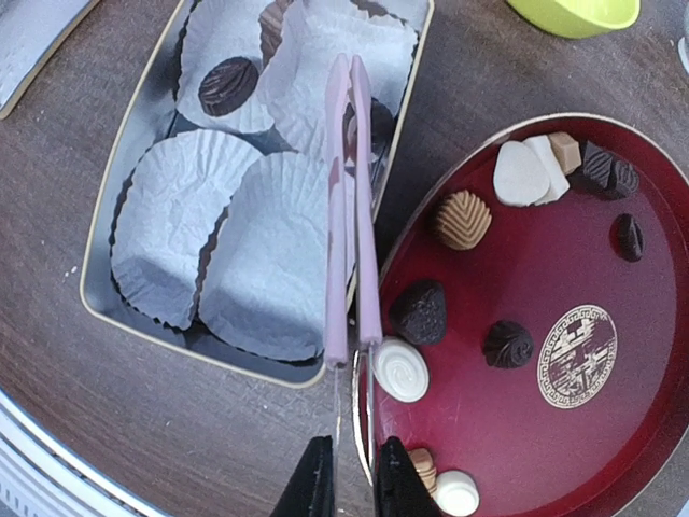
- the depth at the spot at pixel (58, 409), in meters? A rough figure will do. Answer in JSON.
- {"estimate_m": 0.18}
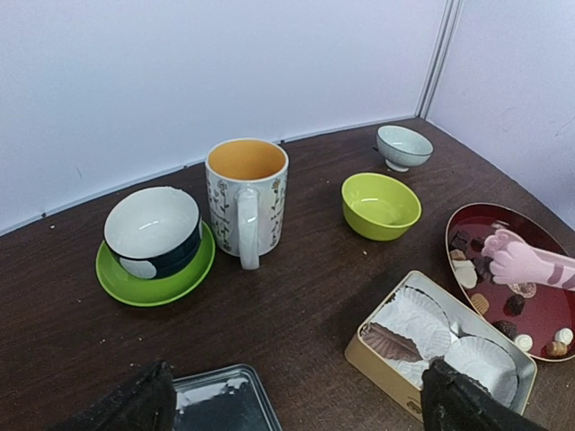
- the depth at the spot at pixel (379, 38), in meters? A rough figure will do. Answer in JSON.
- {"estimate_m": 0.57}
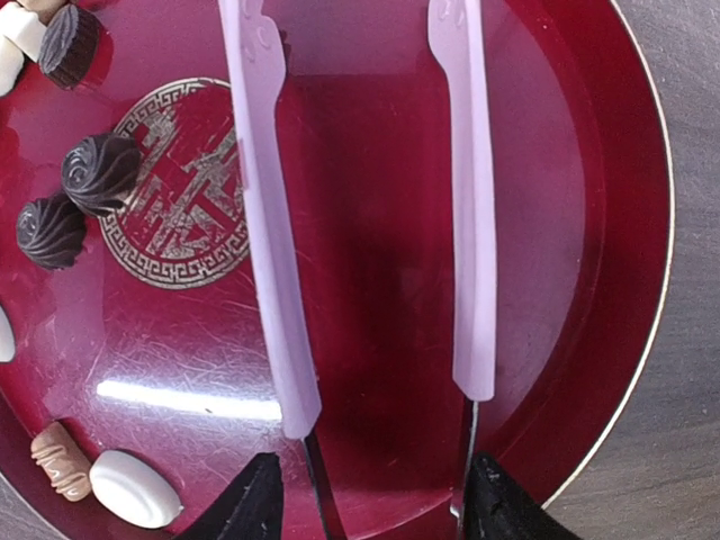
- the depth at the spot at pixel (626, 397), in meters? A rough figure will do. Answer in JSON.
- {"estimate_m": 0.09}
